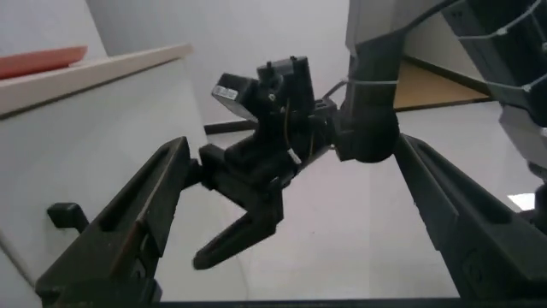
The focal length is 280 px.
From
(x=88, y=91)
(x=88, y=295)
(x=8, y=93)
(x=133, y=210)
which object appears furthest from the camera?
(x=88, y=91)

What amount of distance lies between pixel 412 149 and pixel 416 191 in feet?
0.056

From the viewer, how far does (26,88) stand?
222mm

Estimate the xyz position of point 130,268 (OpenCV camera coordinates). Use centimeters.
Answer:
(-3.8, 2.9, 7.3)

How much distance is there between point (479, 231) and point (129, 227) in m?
0.096

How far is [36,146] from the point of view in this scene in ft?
0.789

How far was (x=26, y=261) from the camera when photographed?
0.226 m

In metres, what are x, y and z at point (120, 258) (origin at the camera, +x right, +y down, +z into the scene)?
(-0.038, 0.025, 0.069)

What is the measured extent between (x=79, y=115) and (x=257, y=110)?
18.9 cm

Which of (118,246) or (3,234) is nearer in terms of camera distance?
(118,246)

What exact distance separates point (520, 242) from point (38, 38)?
122.1 cm

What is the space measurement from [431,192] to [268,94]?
0.185 meters

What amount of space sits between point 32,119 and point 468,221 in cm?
31.0

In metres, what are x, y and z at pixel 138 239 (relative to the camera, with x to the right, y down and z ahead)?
(-0.038, 0.023, 0.079)

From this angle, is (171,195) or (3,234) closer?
(171,195)

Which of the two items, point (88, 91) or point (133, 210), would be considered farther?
point (88, 91)

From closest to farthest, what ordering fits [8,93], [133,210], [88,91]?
[133,210]
[8,93]
[88,91]

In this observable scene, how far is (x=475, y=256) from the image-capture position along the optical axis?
76 mm

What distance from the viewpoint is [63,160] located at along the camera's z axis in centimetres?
26.8

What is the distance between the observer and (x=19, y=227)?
0.223 m

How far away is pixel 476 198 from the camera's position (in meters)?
0.086

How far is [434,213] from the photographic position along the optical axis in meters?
0.094

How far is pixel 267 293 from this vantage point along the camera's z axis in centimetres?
74.4
